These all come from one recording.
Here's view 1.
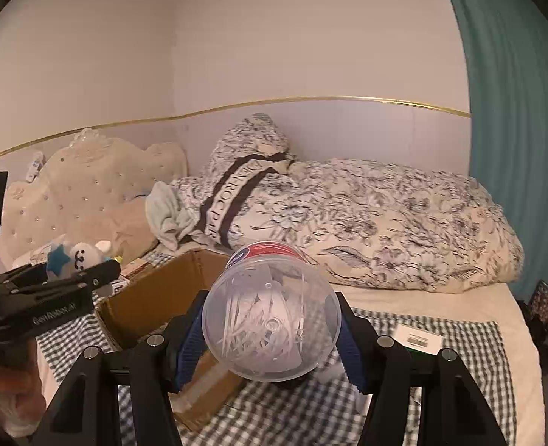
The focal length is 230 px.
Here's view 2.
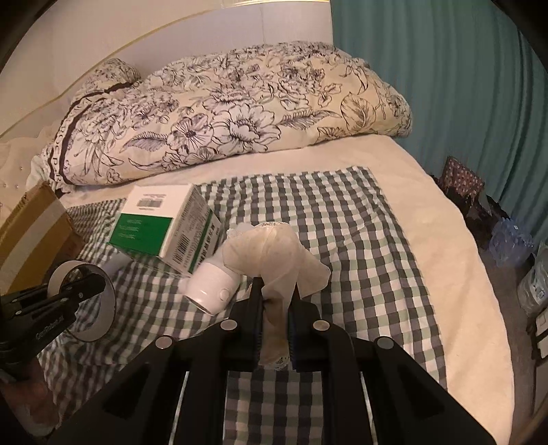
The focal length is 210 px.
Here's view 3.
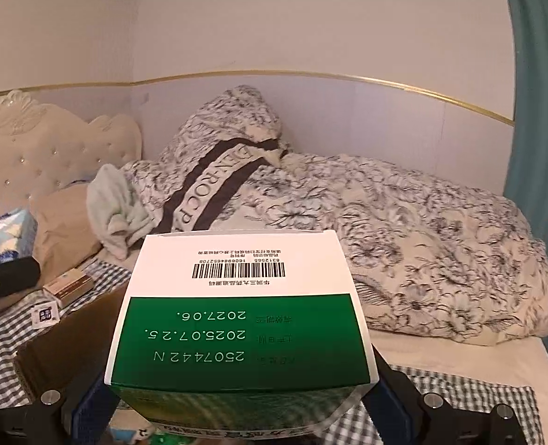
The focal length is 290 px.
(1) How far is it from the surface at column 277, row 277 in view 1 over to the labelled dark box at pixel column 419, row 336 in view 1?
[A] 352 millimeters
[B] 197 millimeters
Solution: A
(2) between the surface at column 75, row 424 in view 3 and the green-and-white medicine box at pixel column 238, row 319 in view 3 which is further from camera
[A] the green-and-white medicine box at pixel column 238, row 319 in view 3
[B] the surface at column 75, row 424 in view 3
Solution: A
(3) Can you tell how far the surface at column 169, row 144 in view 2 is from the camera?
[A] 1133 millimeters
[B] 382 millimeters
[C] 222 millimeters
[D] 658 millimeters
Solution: B
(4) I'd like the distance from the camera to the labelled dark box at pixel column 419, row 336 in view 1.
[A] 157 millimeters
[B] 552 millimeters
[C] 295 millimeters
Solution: C
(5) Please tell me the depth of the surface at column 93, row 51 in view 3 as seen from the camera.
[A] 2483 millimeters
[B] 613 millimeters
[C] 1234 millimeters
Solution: C
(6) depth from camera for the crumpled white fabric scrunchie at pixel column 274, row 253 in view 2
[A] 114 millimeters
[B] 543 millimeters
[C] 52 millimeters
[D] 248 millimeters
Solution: A
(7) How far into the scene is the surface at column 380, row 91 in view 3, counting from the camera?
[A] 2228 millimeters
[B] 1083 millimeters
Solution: B
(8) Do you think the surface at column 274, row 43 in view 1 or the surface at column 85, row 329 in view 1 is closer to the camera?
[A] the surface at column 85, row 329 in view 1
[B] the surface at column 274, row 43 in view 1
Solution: A
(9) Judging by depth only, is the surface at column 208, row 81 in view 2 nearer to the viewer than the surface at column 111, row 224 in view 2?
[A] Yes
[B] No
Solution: B
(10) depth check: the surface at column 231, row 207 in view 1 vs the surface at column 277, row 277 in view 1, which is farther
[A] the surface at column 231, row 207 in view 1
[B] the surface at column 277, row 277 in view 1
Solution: A
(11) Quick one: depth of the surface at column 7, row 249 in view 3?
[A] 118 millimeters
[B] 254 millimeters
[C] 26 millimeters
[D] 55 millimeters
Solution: A
